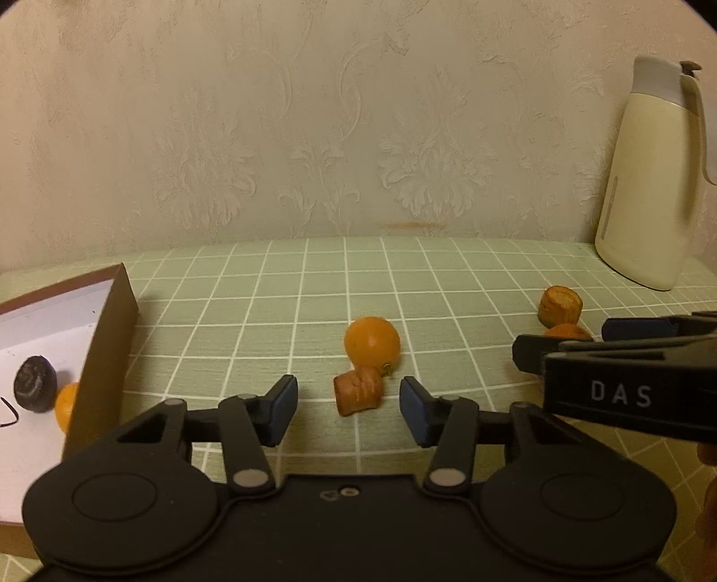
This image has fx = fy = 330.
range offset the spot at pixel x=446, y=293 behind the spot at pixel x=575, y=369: 0.184 m.
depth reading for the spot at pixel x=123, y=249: 0.363 m.
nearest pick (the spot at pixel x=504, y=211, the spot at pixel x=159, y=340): The spot at pixel x=159, y=340.
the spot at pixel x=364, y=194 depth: 0.352 m.
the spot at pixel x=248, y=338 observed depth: 0.219 m.
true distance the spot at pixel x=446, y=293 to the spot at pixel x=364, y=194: 0.156 m.
